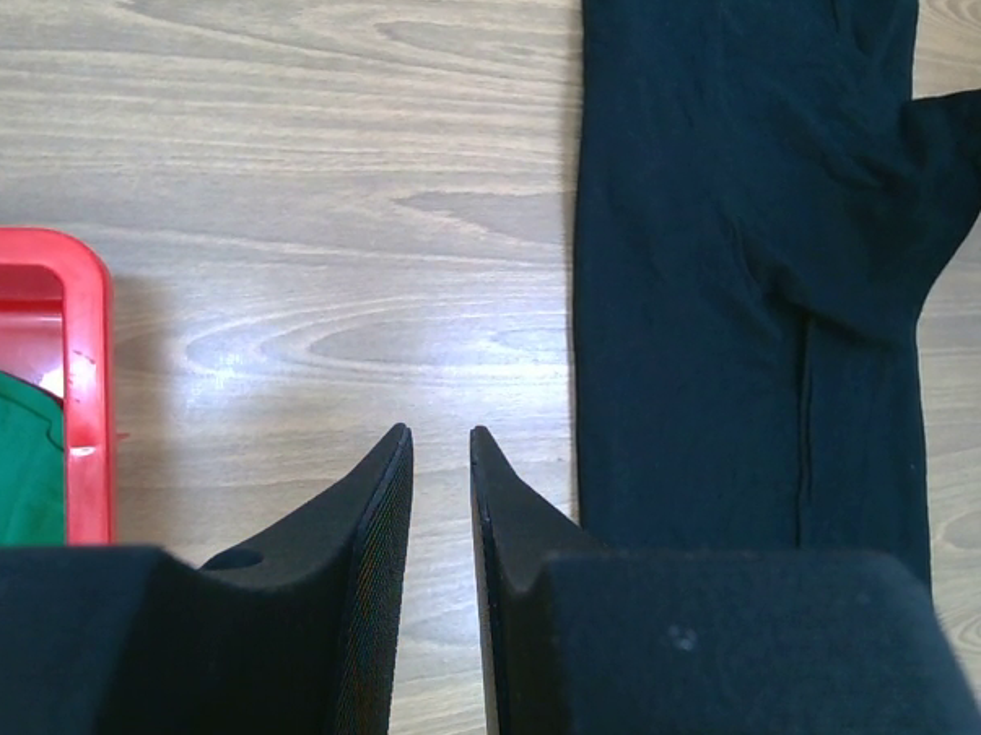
Which direction, right or left, would you tug the rigid red plastic tray seen at (x=25, y=293) to get it nearer the middle of the image? Answer: Right.
Suppose a toy car drives from the rigid red plastic tray seen at (x=25, y=293) straight to the photo's left side. Does it have to cross the middle of the photo? Answer: No.
